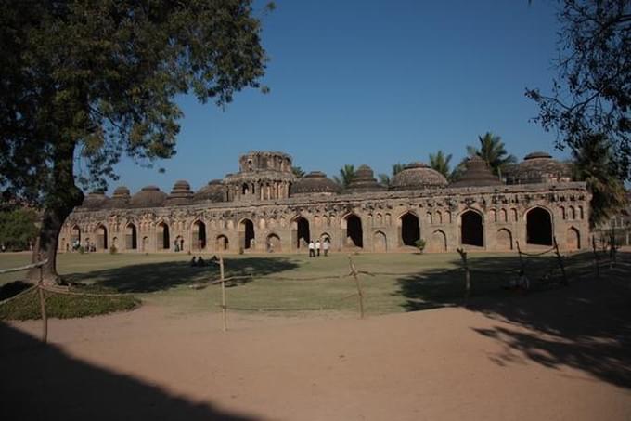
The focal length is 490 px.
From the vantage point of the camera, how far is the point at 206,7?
42.7 ft

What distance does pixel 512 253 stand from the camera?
25844 millimetres

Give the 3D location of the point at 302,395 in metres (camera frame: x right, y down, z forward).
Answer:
(-0.14, 1.91, 5.12)

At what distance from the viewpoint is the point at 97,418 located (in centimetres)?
459

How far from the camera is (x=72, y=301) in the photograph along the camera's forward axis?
10273 mm

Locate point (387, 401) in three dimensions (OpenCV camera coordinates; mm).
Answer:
(718, 1898, 4926)

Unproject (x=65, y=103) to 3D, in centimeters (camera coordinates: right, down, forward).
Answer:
(-540, -230, 1066)

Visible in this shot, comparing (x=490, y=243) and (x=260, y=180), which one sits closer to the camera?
(x=490, y=243)

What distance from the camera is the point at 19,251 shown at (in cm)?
4522

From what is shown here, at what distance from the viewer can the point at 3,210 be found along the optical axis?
11906 mm

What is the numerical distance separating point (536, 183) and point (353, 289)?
20019 millimetres

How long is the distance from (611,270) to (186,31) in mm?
13360

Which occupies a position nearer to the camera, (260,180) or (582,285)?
(582,285)

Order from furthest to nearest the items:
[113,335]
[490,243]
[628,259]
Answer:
[490,243] → [628,259] → [113,335]

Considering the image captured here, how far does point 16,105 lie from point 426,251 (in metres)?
23.3

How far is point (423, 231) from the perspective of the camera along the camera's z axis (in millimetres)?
29562

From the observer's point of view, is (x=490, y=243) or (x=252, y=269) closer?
(x=252, y=269)

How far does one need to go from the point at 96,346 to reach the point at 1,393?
6.74ft

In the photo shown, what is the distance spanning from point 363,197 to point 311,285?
1759 cm

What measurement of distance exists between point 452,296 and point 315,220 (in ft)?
69.7

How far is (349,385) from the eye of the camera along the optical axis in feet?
17.7

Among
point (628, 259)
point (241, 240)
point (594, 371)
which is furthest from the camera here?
point (241, 240)

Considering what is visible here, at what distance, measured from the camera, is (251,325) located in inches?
349
